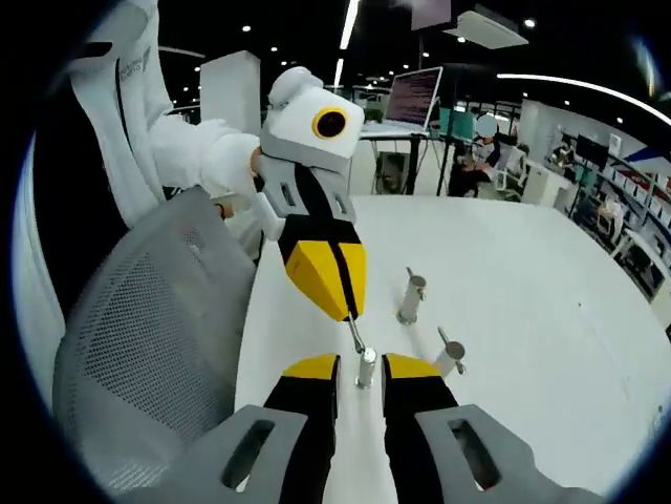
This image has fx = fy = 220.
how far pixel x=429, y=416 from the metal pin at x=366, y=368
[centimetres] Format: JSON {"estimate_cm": 12.2}
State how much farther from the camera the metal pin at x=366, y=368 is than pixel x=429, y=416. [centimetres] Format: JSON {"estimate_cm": 11.4}
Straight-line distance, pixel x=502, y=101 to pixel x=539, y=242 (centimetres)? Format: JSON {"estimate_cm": 600.7}
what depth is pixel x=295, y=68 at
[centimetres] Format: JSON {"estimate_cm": 12.9}
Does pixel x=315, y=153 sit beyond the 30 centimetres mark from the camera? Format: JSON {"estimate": false}
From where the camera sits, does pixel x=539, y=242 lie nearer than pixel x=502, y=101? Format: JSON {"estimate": true}
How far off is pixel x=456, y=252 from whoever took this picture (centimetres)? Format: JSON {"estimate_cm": 38.9}
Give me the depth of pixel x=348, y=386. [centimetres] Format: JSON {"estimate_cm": 19.7}
